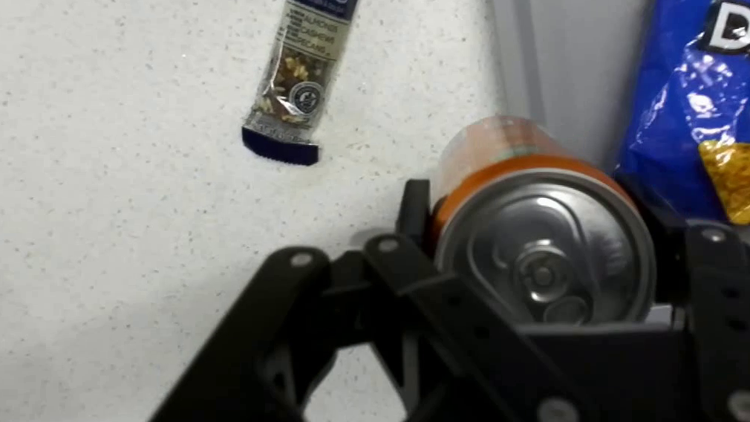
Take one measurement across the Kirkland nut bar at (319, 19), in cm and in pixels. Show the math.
Actual size ≈ 3.6 cm
Opposite edges: (283, 9), (350, 29)
Apparent size = √((350 - 283)² + (29 - 9)²) = 70 px
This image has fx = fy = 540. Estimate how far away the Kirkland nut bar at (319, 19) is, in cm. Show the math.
Depth = focal length × actual size / apparent size = 540 × 3.6 / 70 = 27.8 cm
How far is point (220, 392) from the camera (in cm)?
8.0
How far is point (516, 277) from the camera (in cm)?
14.0
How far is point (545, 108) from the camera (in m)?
0.293
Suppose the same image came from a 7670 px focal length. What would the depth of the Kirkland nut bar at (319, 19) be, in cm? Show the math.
Depth = focal length × actual size / apparent size = 7670 × 3.6 / 70 = 394.5 cm
